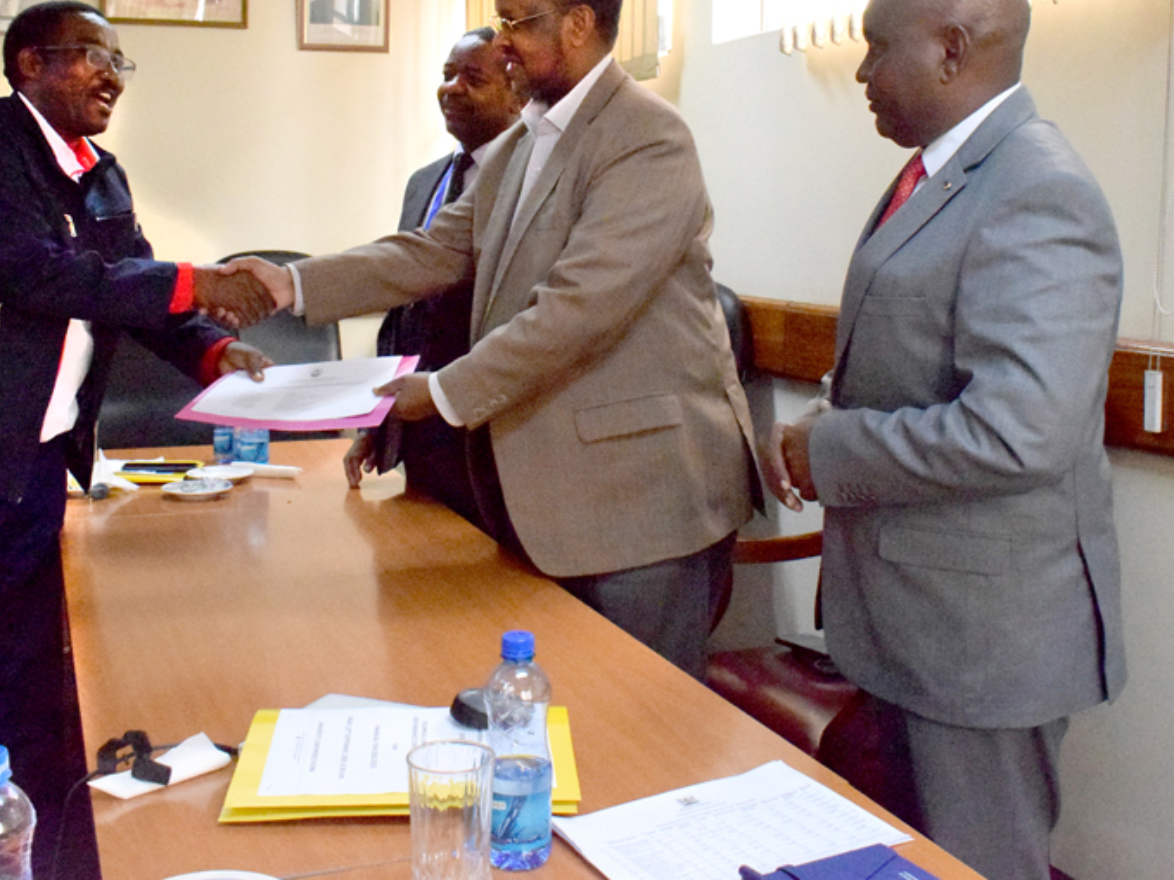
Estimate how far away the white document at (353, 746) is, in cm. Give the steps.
Edges: (273, 737), (475, 733)
True size ~ 21.5 cm
Size in pixels = sqrt((475 - 273)**2 + (737 - 733)**2) = 202 px
Focal length ~ 1290 px
Distance from the camera = focal length * true size / size in pixels = 1290 * 21.5 / 202 = 137.3 cm
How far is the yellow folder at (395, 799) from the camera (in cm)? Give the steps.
Edges: (236, 767), (575, 758)
True size ~ 32.9 cm
Size in pixels = sqrt((575 - 236)**2 + (767 - 758)**2) = 339 px
Distance from the camera = focal length * true size / size in pixels = 1290 * 32.9 / 339 = 125.2 cm
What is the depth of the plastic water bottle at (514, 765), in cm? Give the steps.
Edges: (516, 630), (520, 869)
True size ~ 21.8 cm
Size in pixels = sqrt((520 - 516)**2 + (869 - 630)**2) = 239 px
Distance from the camera = focal length * true size / size in pixels = 1290 * 21.8 / 239 = 117.7 cm
